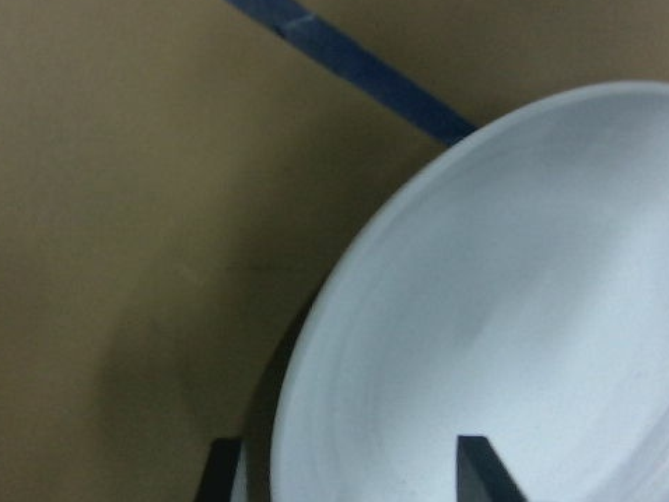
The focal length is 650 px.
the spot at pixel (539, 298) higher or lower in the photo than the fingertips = Higher
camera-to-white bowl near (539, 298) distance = 8.6 inches
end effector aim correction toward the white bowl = Right by 2.7 inches and up by 1.2 inches
